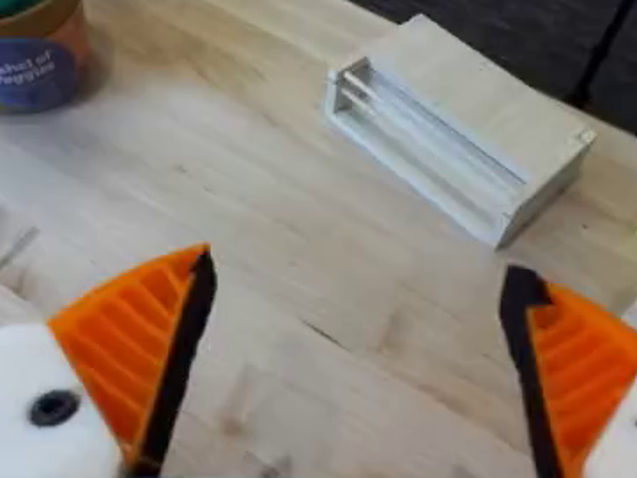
I'd like to know how much farther pixel 278,165 is than pixel 335,418 from where the camera is. Roughly is fine.
Answer:
11 centimetres
I'd like to know how much farther pixel 524,59 is than pixel 623,193 from where the camera is. Roughly is fine.
Answer:
142 centimetres
Along the viewing direction, how far away is pixel 535,223? Roughly is fine.
Answer:
50 centimetres
For this image, determine the depth of pixel 623,190. Roughly is fine.
Answer:
52 centimetres
Would pixel 22,179 be more than 27 centimetres from the camera in this shot?
Answer:
yes
